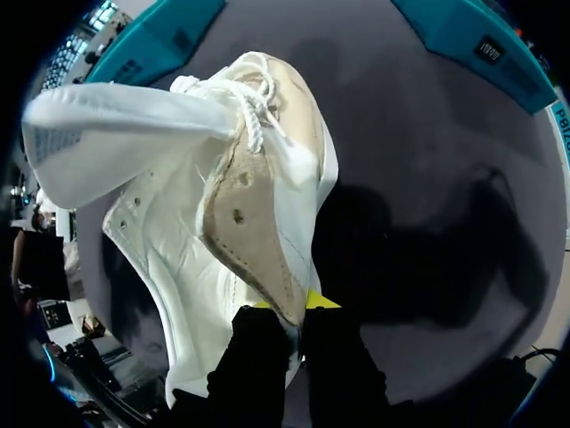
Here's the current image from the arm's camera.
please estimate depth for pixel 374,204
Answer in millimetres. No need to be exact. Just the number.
164
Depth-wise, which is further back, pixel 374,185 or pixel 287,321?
pixel 374,185
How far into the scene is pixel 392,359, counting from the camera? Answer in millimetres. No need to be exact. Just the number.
157
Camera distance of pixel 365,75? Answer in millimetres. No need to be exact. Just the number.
162
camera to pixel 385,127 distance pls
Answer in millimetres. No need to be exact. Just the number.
160
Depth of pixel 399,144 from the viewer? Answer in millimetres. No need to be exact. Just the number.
158
